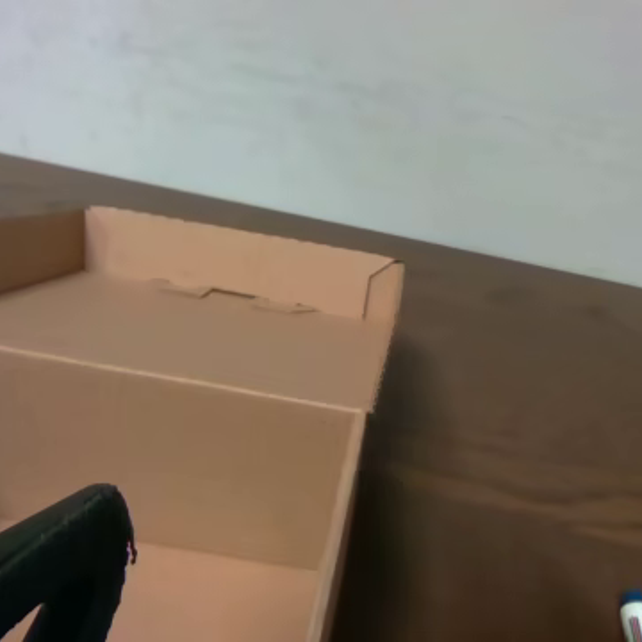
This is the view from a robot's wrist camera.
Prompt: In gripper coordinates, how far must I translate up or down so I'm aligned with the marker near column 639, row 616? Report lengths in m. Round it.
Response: 0.16 meters down

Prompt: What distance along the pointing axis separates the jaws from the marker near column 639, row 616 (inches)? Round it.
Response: 4 inches

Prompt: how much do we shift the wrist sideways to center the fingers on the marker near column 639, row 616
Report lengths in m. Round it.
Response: 0.10 meters right

